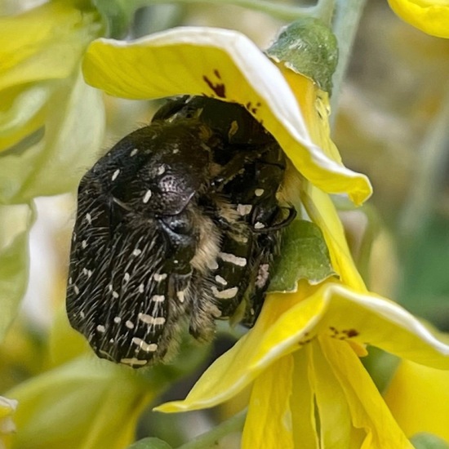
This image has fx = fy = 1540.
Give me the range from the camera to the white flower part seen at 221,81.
About 5.8 centimetres

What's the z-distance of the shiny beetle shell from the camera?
About 6.1 centimetres

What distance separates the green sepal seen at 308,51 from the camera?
About 6.3 centimetres

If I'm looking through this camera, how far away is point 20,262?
About 7.5 centimetres

